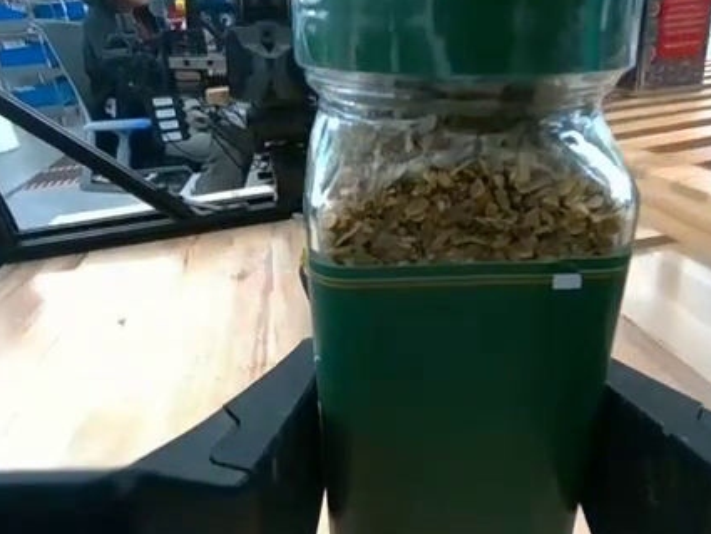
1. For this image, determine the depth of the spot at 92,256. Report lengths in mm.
Around 652 millimeters.
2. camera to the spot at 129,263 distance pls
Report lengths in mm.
Estimated at 616 millimeters.
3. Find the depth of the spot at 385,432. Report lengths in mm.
The spot at 385,432 sits about 73 millimeters away.
